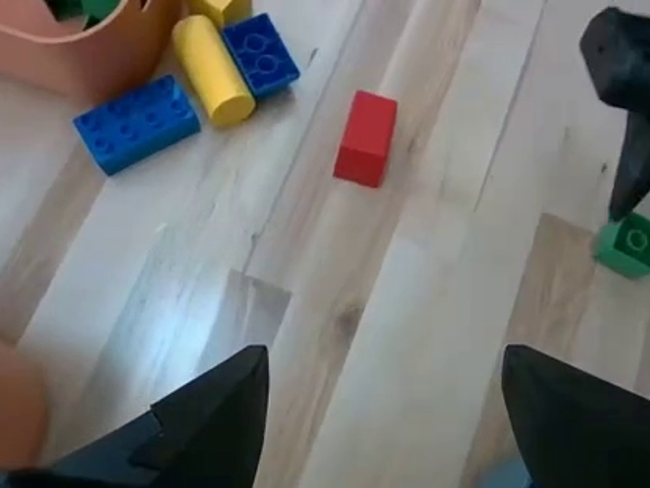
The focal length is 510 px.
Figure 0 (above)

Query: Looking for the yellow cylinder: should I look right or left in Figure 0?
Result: left
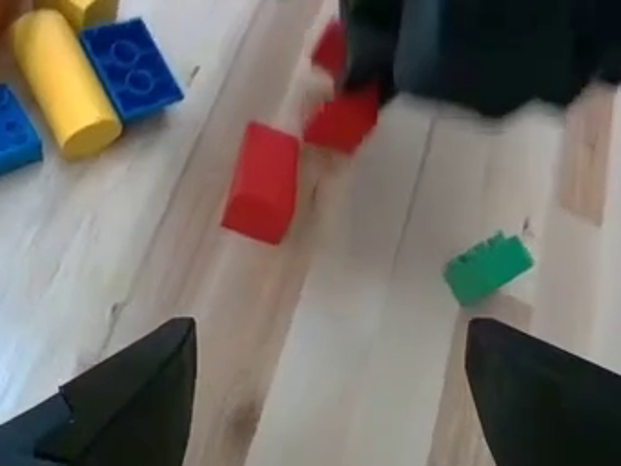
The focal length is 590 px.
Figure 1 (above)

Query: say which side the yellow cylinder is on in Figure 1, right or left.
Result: left
